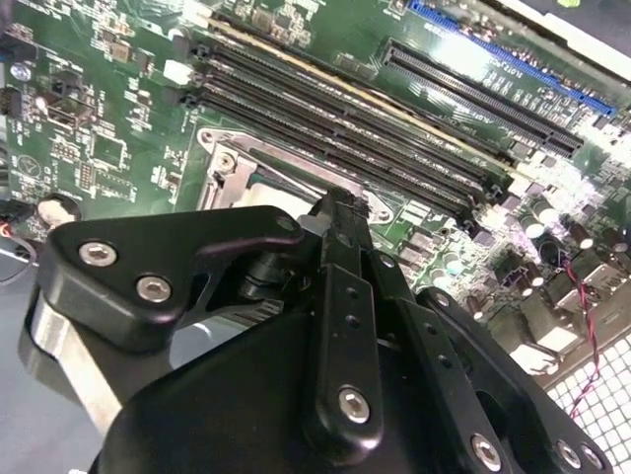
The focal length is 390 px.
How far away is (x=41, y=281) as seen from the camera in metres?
0.069

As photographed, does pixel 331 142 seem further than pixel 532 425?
Yes

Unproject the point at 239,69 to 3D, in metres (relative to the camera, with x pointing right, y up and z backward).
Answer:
(-0.031, 0.069, -0.163)

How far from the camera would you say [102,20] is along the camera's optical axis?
161 mm

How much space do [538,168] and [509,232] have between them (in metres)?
0.035

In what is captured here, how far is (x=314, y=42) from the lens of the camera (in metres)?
0.157

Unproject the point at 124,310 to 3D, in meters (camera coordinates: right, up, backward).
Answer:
(-0.031, -0.012, -0.064)

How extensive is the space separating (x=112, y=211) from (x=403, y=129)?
0.160 metres

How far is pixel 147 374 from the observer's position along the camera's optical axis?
6.7cm

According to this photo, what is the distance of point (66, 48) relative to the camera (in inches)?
6.64

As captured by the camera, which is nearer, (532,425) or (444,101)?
(532,425)

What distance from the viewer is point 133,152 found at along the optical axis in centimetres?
19.3

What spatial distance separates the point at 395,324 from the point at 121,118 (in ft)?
0.527

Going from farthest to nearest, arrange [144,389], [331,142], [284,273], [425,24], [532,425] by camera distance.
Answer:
1. [331,142]
2. [425,24]
3. [284,273]
4. [532,425]
5. [144,389]

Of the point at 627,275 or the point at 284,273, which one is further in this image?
the point at 627,275

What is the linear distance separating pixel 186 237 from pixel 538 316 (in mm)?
193

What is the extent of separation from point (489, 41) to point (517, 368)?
4.69 inches

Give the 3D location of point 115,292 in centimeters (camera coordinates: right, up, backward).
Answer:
(-3.3, -1.0, -6.5)

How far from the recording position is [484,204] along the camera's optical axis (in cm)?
17.5

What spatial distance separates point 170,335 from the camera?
0.233ft

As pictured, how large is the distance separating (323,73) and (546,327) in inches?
6.47

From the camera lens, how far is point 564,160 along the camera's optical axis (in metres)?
0.172

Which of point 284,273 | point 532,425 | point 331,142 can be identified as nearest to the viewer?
point 532,425
